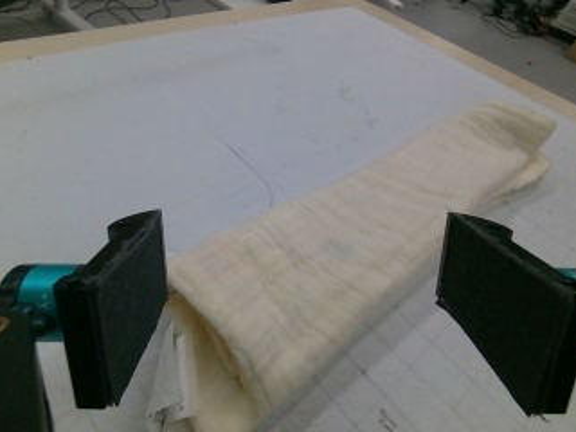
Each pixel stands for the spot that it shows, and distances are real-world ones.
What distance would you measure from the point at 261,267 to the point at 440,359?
0.10m

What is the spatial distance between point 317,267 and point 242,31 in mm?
312

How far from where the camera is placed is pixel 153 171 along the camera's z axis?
0.23 m

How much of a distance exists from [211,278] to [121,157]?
0.12 m

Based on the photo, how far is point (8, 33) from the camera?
5.051 feet

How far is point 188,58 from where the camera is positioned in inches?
13.38

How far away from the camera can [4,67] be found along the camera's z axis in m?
0.28

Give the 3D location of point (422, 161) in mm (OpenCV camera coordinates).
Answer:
(88, -36, 265)

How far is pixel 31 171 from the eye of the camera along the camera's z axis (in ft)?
0.70

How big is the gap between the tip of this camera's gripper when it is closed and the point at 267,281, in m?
0.06

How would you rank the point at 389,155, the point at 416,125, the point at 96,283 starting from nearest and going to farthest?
the point at 96,283, the point at 389,155, the point at 416,125

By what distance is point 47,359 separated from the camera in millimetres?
148

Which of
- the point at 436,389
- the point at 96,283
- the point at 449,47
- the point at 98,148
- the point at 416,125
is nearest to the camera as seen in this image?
the point at 96,283

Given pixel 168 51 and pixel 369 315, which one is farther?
pixel 168 51

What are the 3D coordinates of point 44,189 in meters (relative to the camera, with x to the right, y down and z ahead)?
(-0.135, -0.014, 0.208)

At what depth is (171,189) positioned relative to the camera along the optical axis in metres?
0.23

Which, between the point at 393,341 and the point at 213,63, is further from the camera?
the point at 213,63

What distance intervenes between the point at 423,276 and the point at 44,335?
19.4 cm

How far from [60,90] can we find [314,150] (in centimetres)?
18.9

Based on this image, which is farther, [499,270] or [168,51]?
[168,51]

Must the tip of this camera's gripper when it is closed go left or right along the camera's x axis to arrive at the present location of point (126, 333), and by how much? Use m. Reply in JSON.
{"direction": "left", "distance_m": 0.035}

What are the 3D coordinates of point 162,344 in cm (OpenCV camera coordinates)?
(-5.0, 5.2, 15.3)

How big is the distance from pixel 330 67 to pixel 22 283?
0.36m

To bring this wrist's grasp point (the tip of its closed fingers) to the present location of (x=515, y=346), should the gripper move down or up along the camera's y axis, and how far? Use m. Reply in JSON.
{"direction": "down", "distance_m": 0.018}

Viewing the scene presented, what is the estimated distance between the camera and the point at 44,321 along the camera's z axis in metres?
0.07

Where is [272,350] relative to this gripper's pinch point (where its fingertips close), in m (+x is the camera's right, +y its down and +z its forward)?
(-0.009, 0.044, 0.036)

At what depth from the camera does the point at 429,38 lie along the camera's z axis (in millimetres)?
508
